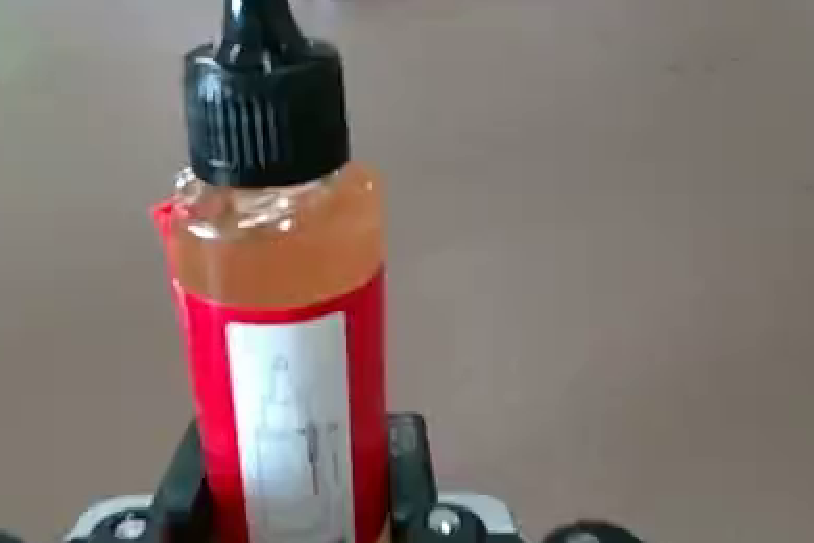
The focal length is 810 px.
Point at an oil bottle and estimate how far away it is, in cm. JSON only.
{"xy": [274, 218], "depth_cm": 10.4}
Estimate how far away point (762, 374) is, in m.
0.189
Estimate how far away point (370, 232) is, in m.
0.112
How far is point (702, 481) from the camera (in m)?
0.165
